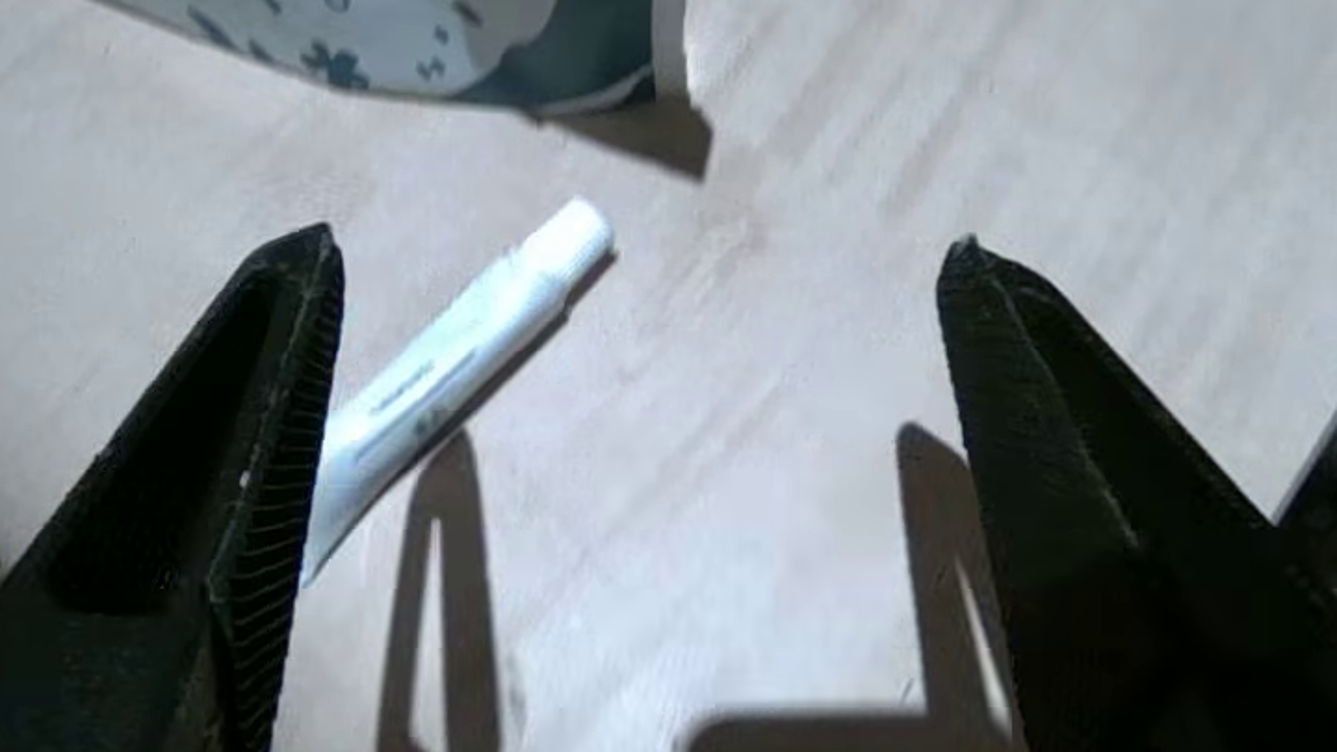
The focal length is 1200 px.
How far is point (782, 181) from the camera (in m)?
0.191
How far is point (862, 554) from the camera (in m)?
0.168
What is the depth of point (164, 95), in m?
0.212
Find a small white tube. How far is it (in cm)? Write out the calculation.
Pixel: (446, 372)
Opposite edges: (400, 352), (465, 413)
Size in pixels = √((465 - 400)² + (413 - 352)²) = 89 px
Actual size ≈ 1.3 cm
Distance = focal length · actual size / size in pixels = 1200 · 1.3 / 89 = 17.5 cm
